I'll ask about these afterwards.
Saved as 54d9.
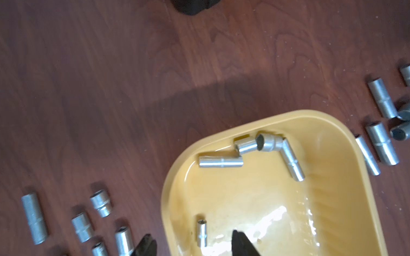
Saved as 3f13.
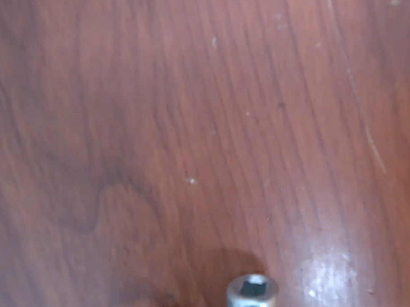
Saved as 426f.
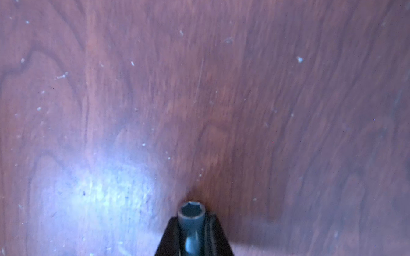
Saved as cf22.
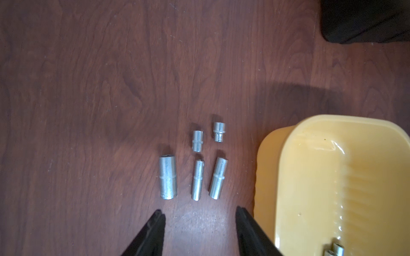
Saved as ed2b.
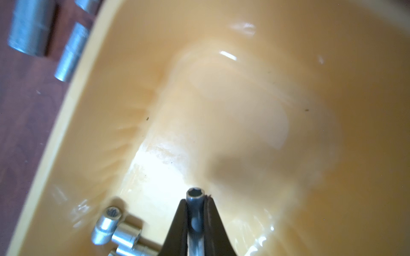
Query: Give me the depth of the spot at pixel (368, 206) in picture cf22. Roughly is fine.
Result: I'd say 199 mm.
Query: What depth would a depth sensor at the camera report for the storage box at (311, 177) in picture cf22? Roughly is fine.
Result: 210 mm.
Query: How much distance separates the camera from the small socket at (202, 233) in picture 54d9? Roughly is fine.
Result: 188 mm, roughly.
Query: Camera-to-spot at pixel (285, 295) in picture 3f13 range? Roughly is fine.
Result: Maybe 90 mm.
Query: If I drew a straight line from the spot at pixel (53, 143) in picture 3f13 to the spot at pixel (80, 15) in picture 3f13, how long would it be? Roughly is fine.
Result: approx 31 mm
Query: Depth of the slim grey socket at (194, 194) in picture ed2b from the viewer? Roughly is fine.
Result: 83 mm from the camera.
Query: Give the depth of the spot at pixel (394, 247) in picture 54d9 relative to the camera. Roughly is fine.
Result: I'd estimate 226 mm.
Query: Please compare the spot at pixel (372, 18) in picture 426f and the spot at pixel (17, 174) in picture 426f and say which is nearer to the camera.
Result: The spot at pixel (372, 18) in picture 426f.
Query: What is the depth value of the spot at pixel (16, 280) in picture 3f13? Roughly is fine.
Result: The camera is 96 mm from the spot at pixel (16, 280) in picture 3f13.
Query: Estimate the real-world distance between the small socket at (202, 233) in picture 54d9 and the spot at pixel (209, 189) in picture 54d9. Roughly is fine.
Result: Approximately 42 mm.
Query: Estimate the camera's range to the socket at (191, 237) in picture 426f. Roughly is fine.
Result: Looks like 88 mm.
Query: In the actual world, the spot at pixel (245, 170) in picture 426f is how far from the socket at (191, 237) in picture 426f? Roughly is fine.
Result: Just about 34 mm.
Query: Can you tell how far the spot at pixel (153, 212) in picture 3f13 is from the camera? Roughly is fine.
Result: Depth: 89 mm.
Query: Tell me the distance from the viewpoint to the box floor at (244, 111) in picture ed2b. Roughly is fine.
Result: Estimated at 113 mm.
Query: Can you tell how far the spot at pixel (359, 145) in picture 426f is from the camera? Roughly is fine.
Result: The camera is 87 mm from the spot at pixel (359, 145) in picture 426f.
